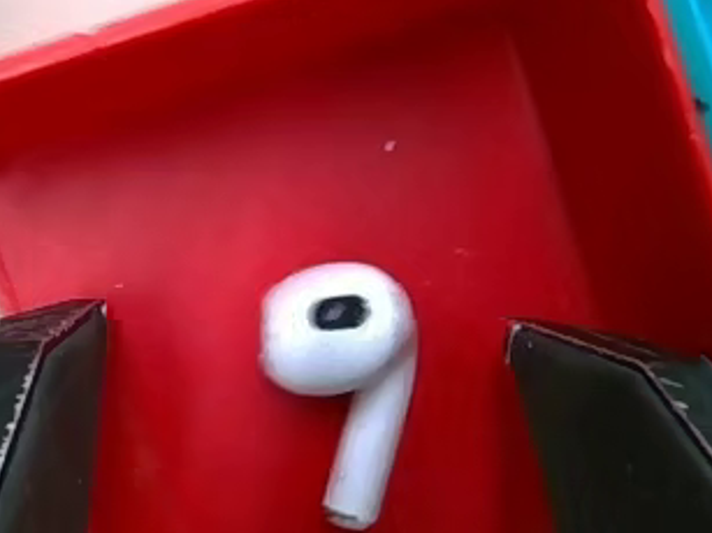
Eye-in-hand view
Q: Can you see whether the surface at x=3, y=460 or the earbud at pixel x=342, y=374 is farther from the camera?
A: The earbud at pixel x=342, y=374.
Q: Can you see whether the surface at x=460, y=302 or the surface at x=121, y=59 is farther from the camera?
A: The surface at x=460, y=302.
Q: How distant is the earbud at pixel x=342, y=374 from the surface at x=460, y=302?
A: Approx. 1.8 centimeters.
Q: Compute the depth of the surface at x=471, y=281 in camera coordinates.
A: Approx. 10.9 centimeters.
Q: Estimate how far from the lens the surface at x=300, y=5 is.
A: Approx. 8.6 centimeters.
